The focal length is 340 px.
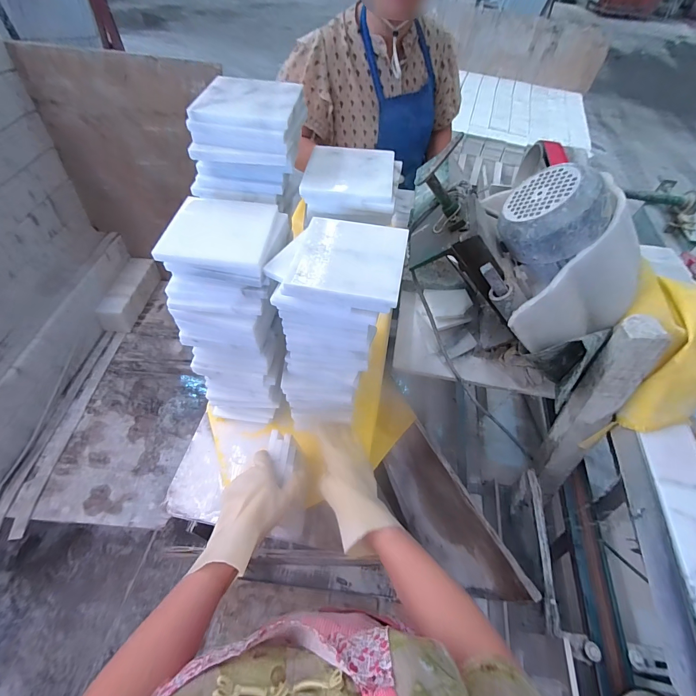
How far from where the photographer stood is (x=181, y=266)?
0.335 meters

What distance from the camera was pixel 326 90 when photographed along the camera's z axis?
82.1cm

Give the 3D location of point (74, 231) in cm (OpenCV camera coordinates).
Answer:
(-110.2, -46.9, 135.7)

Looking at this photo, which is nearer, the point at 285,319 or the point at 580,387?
the point at 285,319

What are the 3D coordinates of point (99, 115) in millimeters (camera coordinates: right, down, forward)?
(-829, -777, 1124)

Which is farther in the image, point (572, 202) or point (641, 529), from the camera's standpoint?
point (641, 529)

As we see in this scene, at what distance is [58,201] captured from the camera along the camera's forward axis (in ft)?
4.129

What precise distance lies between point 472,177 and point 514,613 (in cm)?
191.6

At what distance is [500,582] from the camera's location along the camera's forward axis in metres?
0.705

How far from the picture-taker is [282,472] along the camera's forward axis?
1.525 ft

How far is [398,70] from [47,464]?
4.924ft

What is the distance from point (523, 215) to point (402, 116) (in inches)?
21.05

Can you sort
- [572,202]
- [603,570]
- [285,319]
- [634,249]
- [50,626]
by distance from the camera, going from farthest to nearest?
[50,626], [603,570], [634,249], [572,202], [285,319]

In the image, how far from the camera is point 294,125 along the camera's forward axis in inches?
14.41

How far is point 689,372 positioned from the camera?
59.3 centimetres

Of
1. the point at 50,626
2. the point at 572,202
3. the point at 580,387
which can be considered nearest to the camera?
the point at 572,202

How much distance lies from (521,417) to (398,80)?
135.5cm

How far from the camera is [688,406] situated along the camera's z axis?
629 mm

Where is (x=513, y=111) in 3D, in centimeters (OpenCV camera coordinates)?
(96.2, -137.5, 195.8)

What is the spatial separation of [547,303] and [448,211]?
0.223 metres

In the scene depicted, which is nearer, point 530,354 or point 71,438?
point 530,354

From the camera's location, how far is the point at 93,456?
1.087 metres

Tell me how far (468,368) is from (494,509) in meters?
0.555
